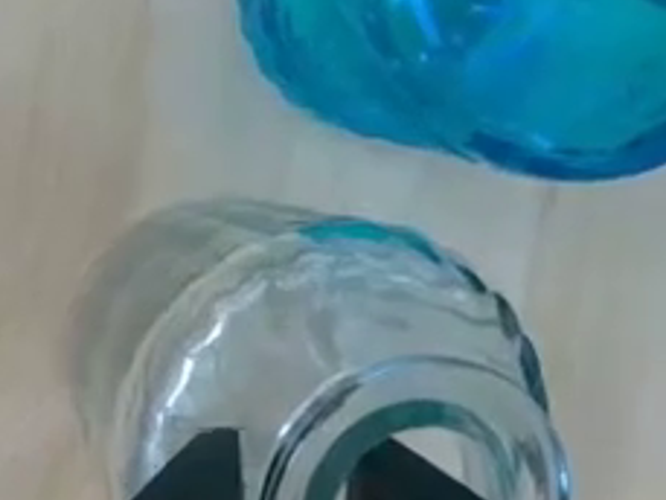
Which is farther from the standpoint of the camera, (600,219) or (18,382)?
(600,219)

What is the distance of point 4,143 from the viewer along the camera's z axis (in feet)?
0.571

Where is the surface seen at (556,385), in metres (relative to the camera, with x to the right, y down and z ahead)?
(0.051, 0.032, 0.223)

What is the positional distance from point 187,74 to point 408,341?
8.9 cm

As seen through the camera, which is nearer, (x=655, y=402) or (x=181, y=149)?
(x=181, y=149)

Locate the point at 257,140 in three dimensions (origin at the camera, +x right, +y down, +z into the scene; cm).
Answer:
(-1.6, -2.2, 19.2)

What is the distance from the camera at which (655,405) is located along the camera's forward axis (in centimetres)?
23.4

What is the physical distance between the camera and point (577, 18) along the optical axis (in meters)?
0.114

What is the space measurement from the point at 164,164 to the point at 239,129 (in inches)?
0.67

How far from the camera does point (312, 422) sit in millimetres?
109

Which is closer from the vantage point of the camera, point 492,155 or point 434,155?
point 492,155

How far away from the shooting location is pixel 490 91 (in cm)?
11.8

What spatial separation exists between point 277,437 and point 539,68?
5.3cm

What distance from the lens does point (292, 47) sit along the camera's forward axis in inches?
6.19

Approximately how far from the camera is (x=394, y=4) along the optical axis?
4.53 inches

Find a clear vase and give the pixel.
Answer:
(301, 405)

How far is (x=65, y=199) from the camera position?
179mm

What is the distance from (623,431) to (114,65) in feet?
0.476
